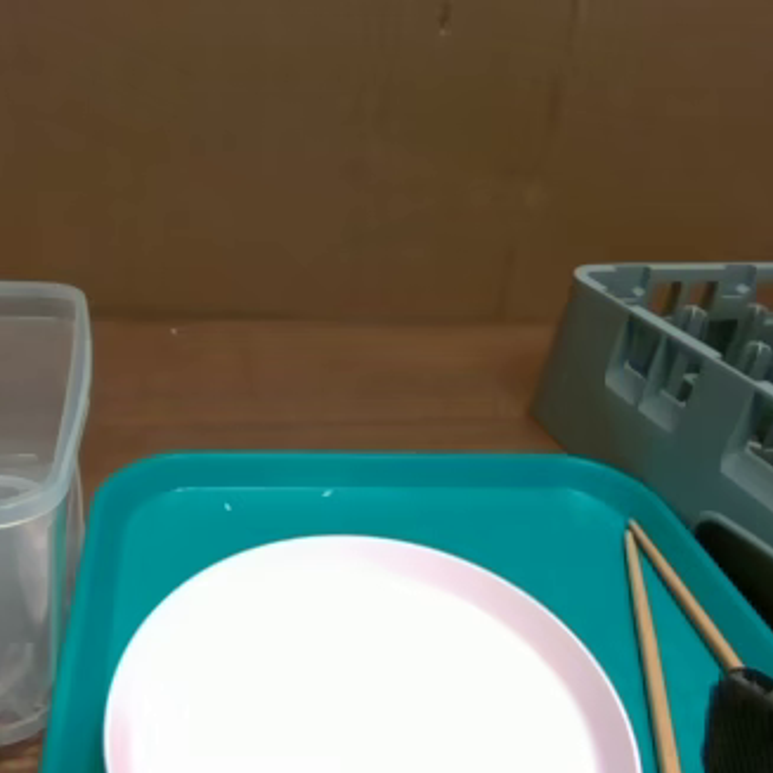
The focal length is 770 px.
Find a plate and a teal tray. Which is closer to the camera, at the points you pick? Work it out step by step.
Plate: at (365, 705), depth ≈ 29.2 cm
Teal tray: at (525, 511), depth ≈ 42.2 cm
Compare the depths: 29.2 < 42.2
Closer to the camera: plate
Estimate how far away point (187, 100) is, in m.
0.52
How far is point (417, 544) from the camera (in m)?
0.39
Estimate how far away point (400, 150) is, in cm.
57.2
